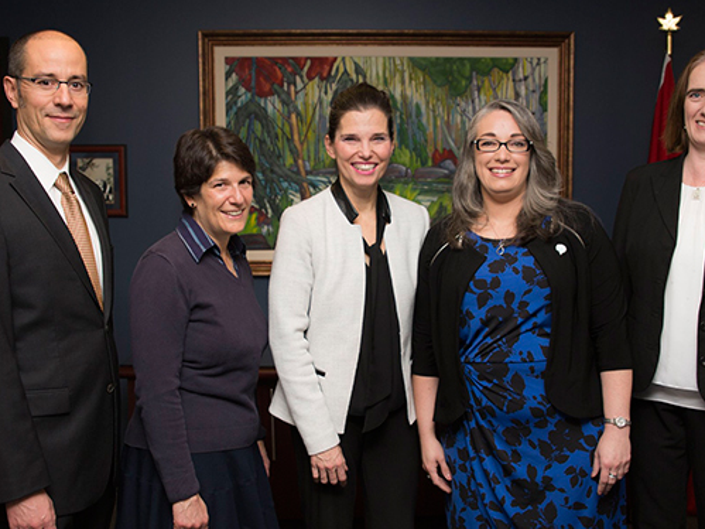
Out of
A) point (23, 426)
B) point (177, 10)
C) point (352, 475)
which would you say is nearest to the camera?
point (23, 426)

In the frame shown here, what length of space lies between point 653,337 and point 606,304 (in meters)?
0.26

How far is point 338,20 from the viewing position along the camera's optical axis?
3.50 metres

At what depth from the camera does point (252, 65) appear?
3.50 metres

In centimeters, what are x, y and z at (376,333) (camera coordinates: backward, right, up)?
(-179, 7, -20)

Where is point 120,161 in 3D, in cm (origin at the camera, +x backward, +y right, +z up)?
(-352, -129, 57)

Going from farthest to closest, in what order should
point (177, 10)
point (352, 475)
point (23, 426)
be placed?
point (177, 10), point (352, 475), point (23, 426)

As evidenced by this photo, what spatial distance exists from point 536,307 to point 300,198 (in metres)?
2.11

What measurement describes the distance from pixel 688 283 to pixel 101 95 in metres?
3.09

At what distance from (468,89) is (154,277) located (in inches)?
99.1

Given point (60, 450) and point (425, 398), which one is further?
point (425, 398)

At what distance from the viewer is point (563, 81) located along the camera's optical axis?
350 centimetres

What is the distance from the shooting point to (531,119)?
176 centimetres

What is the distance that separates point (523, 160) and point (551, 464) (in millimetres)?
829

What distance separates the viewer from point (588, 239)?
5.62ft

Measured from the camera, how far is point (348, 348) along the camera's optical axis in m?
1.75

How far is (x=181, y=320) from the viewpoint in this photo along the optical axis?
5.07 feet

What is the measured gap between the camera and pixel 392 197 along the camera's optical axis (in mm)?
1980

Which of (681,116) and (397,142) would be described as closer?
(681,116)

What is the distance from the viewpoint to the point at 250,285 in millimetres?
1818

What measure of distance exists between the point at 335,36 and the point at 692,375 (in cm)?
255

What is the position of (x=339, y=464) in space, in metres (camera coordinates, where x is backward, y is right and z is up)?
(-1.73, -0.03, -0.55)

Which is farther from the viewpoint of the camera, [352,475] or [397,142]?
[397,142]
